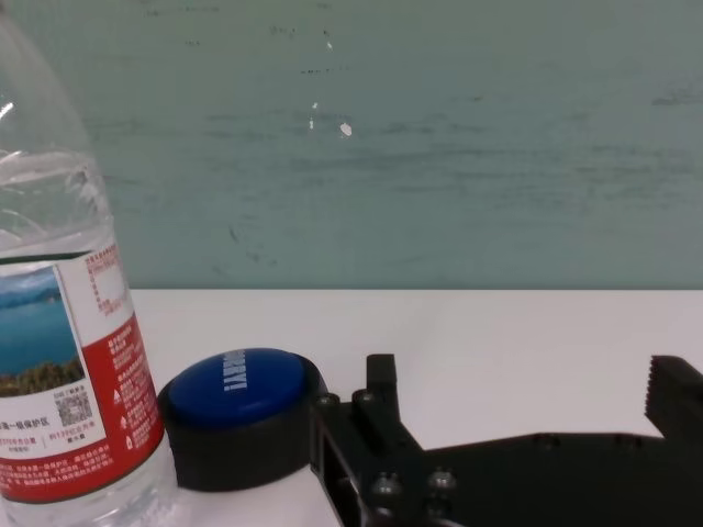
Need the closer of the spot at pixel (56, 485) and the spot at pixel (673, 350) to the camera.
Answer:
The spot at pixel (56, 485)
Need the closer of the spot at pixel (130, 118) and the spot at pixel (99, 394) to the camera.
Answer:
The spot at pixel (99, 394)
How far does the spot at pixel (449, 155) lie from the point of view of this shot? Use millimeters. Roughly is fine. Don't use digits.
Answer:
Four hundred seventy millimetres
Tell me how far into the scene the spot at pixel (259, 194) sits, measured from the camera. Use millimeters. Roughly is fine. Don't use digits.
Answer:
Five hundred twenty millimetres
